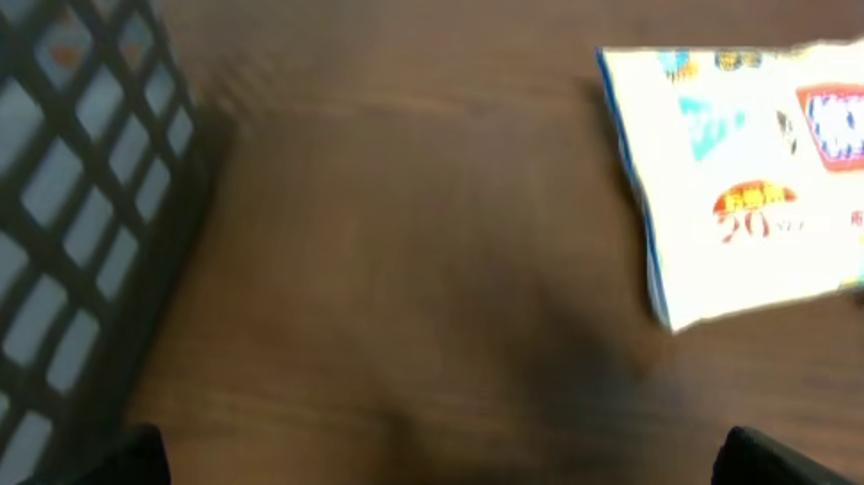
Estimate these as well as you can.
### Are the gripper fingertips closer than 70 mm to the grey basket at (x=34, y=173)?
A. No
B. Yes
A

